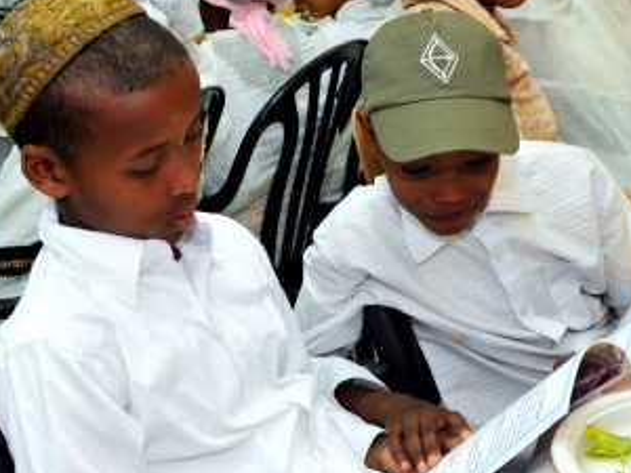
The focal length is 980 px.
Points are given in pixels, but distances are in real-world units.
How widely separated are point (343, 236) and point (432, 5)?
0.98 metres

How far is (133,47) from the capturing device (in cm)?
102

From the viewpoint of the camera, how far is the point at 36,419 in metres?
0.89

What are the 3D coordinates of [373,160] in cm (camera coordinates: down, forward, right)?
(-12, 154, 9)

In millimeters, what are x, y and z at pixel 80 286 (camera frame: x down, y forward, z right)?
(52, 1015, -243)

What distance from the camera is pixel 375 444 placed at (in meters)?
1.21

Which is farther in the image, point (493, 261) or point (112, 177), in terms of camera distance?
point (493, 261)

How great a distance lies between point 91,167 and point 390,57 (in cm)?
50

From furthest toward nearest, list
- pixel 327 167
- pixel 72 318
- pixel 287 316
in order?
1. pixel 327 167
2. pixel 287 316
3. pixel 72 318

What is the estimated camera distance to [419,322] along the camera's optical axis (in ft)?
4.93

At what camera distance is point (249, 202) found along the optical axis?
98.4 inches

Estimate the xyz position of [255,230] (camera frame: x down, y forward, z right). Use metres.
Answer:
(-0.02, 2.56, -0.16)

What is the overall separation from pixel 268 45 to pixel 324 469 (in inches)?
67.2

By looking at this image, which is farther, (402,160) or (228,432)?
(402,160)

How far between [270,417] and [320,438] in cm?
9

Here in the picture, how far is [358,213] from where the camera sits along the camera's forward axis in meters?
1.46

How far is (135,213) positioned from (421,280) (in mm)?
551

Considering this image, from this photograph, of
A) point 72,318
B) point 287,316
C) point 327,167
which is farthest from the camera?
point 327,167

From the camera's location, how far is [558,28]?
9.56ft

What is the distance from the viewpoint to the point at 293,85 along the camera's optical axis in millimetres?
2272

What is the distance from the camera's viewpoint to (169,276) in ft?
3.60

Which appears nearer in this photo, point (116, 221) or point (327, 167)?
point (116, 221)

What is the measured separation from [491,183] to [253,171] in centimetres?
117
